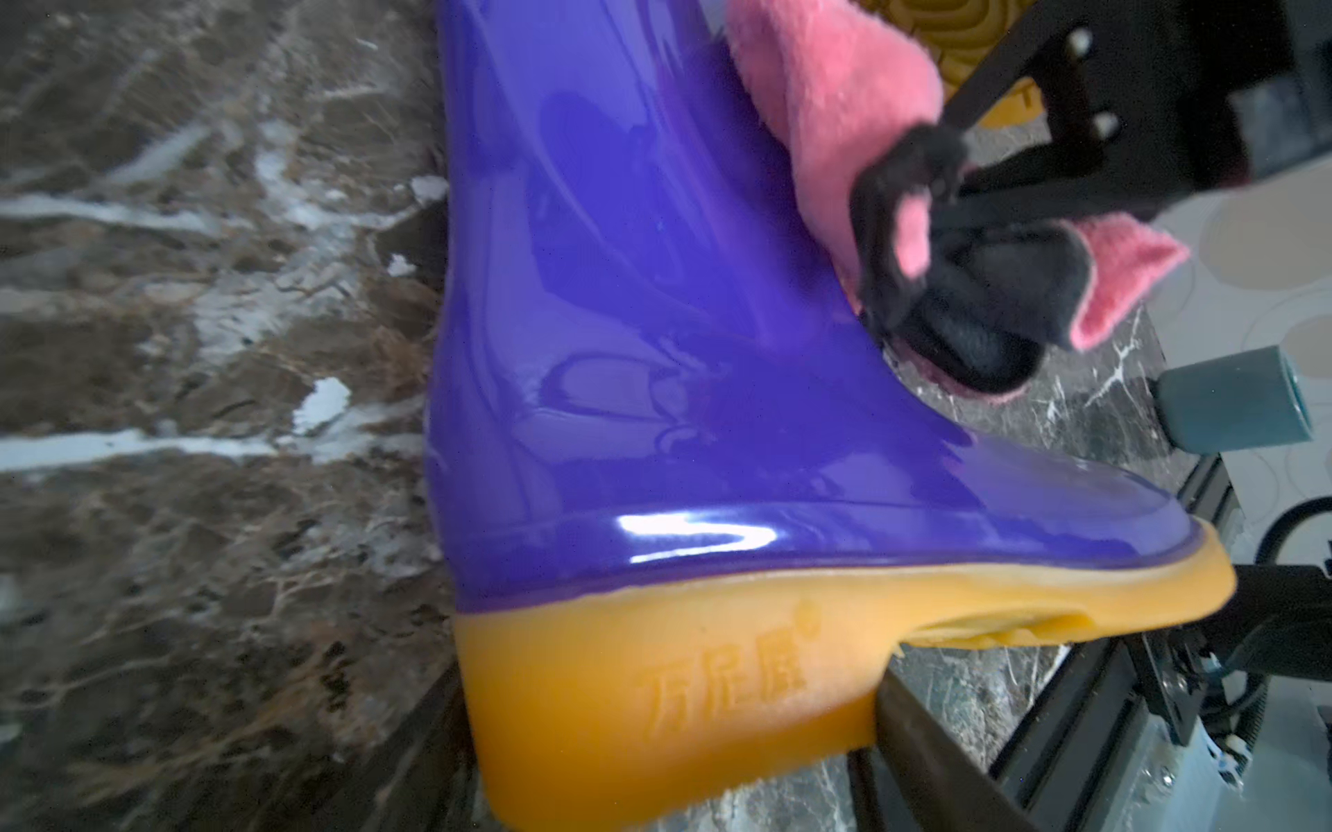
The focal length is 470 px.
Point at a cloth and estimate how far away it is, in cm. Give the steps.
Pixel: (968, 299)
Opposite edges: (739, 72), (1097, 343)
Size in the image = √((1097 − 739)² + (343 − 72)²) = 449 px
Actual size ≈ 13.2 cm
Distance from the camera = focal length × actual size / size in the image = 470 × 13.2 / 449 = 13.8 cm
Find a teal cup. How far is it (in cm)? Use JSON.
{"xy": [1209, 408], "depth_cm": 40.0}
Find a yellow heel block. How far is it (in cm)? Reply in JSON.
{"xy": [645, 697], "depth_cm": 6.5}
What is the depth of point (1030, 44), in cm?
13.0
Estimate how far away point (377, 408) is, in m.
0.104
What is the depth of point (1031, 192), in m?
0.134
